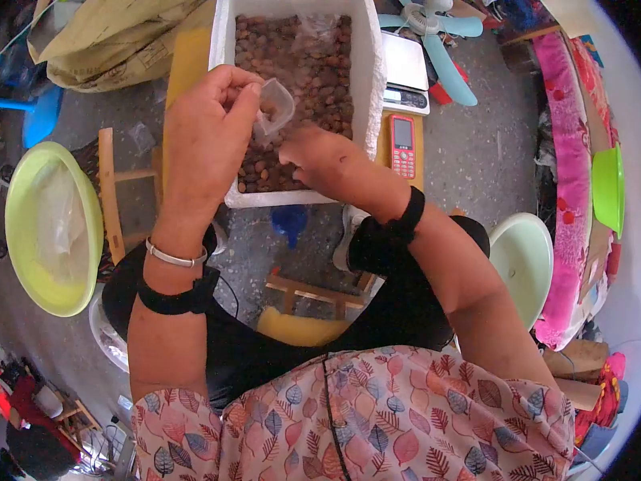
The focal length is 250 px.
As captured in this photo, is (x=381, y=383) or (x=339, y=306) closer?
(x=381, y=383)

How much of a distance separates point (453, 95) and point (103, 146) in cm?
94.9

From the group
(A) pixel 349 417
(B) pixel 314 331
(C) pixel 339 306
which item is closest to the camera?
(A) pixel 349 417

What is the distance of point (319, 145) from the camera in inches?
10.86

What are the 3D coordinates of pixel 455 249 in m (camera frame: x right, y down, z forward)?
(0.162, 0.011, 0.261)

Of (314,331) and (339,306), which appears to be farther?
(339,306)

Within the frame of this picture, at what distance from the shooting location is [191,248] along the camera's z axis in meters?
0.181

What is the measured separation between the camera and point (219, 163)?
0.529 feet

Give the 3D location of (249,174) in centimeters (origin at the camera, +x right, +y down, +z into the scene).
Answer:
(-10.6, -10.0, 34.8)

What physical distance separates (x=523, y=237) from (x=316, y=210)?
62.8 cm

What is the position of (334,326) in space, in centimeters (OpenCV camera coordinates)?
(3.1, 17.6, 48.5)

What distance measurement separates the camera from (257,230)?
723mm

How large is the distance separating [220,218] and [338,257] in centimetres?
37.3

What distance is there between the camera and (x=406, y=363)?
263mm

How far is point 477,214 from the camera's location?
0.888 m

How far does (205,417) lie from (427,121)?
968mm

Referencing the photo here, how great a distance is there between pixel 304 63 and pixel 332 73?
4.6cm

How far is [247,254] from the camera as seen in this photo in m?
0.730

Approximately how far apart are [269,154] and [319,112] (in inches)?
4.03

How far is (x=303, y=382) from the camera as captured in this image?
0.273 metres

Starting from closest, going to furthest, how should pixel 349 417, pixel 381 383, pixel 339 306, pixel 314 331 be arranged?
pixel 349 417
pixel 381 383
pixel 314 331
pixel 339 306

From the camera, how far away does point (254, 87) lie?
7.19 inches
